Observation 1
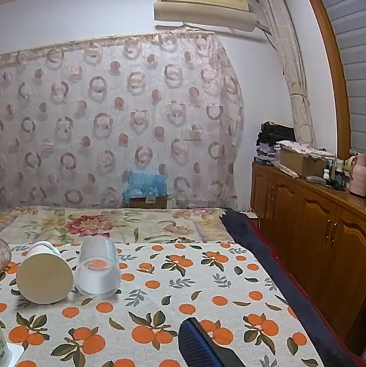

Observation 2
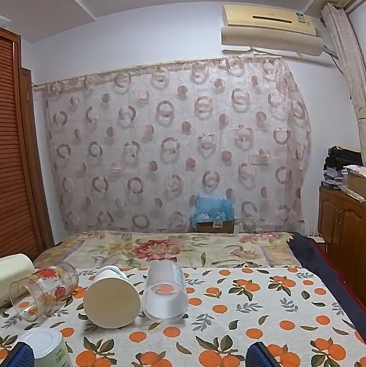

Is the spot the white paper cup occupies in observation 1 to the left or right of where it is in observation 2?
left
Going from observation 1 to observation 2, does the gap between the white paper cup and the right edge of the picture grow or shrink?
shrink
